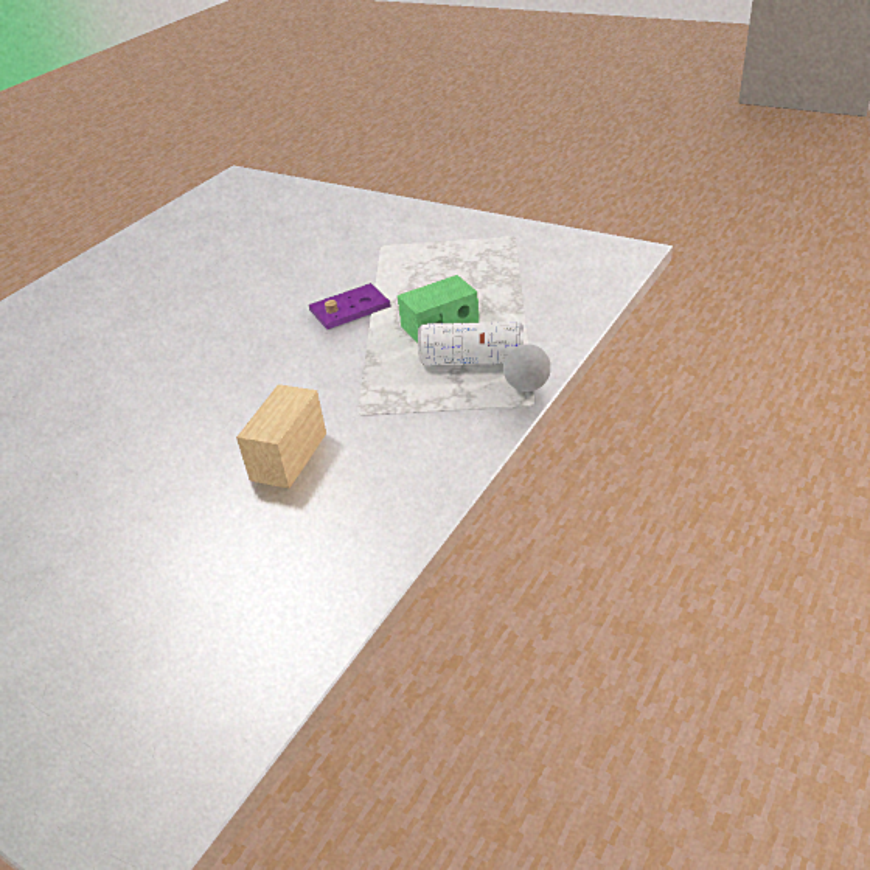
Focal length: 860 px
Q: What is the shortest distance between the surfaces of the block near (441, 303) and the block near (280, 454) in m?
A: 0.205
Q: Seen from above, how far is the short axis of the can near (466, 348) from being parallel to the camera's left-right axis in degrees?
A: 81
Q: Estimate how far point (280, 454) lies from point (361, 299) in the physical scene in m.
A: 0.390
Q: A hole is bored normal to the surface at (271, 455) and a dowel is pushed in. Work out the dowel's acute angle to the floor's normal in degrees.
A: 90
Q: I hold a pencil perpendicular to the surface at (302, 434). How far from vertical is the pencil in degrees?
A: 90
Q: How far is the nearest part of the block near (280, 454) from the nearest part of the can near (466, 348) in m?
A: 0.158
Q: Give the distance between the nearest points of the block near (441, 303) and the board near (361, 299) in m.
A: 0.056
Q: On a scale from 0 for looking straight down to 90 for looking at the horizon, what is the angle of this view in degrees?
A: 50
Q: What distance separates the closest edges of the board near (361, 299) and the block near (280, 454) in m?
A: 0.213
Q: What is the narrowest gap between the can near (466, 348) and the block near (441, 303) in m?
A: 0.015
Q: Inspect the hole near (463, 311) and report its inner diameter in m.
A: 0.020
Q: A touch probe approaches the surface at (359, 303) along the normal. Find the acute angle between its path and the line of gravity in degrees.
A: 5
